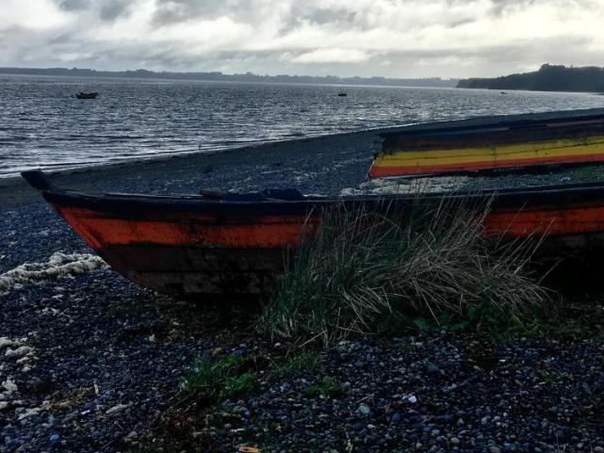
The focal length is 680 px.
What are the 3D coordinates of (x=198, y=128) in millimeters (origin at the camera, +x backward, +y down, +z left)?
(-53767, -7778, 8045)

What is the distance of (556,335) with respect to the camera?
6563 millimetres

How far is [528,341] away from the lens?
6.36 metres

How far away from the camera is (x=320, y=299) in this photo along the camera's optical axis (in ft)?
24.0

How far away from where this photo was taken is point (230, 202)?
8284 millimetres

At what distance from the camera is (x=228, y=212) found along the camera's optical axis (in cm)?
826

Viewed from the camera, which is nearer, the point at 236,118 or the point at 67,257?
the point at 67,257

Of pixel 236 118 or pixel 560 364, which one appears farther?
pixel 236 118

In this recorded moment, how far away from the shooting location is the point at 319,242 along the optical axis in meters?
7.69

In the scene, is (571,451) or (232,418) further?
(232,418)

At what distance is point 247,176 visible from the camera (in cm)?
2677

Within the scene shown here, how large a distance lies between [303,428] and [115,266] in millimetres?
4765

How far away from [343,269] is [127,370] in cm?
242

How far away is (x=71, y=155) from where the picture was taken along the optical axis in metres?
34.7

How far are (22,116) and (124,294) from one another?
59.6m

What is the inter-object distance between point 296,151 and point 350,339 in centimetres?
3073

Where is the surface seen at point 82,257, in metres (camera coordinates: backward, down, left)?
(-12.87, 0.52, 3.94)

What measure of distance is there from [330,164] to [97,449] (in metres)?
25.1

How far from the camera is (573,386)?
554 centimetres

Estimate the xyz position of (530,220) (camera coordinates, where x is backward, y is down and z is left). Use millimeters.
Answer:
(-7936, -68, -2720)

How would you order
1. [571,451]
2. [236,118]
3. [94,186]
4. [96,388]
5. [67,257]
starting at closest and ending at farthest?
[571,451] < [96,388] < [67,257] < [94,186] < [236,118]

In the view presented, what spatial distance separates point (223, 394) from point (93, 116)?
6433 cm

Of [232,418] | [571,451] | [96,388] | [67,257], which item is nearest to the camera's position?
[571,451]
